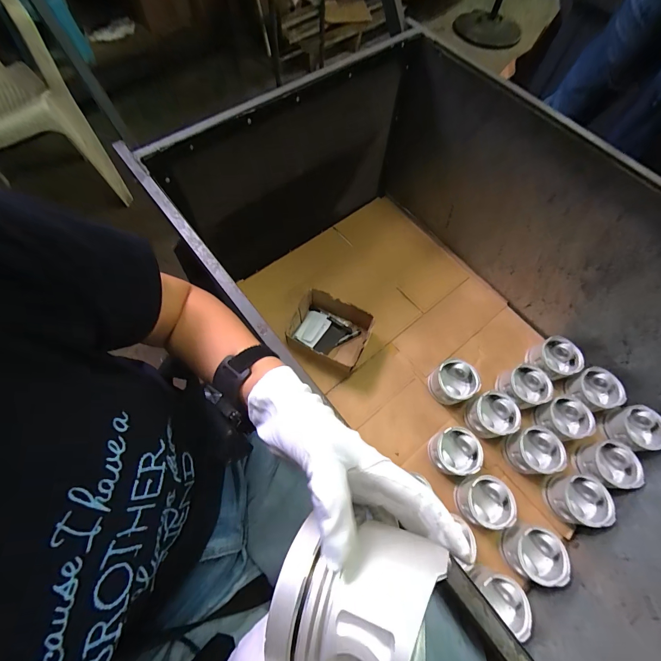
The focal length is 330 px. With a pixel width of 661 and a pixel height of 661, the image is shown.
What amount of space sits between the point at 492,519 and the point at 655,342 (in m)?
0.53

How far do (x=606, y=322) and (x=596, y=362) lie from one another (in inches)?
5.62

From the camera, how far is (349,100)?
75.3cm

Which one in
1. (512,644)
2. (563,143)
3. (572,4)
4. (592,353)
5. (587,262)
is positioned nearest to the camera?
(512,644)

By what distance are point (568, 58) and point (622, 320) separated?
900mm

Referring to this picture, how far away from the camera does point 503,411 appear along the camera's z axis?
2.664ft

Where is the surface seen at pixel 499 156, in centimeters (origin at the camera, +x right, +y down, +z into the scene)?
(43.9, -45.0, 85.2)

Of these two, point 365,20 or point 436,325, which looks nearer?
point 436,325

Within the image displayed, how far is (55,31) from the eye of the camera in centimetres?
48.6

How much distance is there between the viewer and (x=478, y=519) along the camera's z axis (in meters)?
0.69

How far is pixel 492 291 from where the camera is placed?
1026mm

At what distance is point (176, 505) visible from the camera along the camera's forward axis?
0.965 feet

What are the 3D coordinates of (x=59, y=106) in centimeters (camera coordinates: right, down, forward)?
(-80.5, -66.6, 97.7)

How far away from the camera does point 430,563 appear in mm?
203

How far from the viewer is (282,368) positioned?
0.27 m

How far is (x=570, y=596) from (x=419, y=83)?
1.17 metres

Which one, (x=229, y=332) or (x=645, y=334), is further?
(x=645, y=334)

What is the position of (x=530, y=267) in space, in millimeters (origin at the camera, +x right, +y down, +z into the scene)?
(533, -167, 875)

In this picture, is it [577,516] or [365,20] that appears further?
[365,20]

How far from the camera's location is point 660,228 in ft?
1.97

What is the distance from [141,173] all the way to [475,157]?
0.82 meters

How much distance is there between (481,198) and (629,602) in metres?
0.91

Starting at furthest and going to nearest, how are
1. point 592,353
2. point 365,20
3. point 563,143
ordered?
point 365,20 > point 592,353 > point 563,143
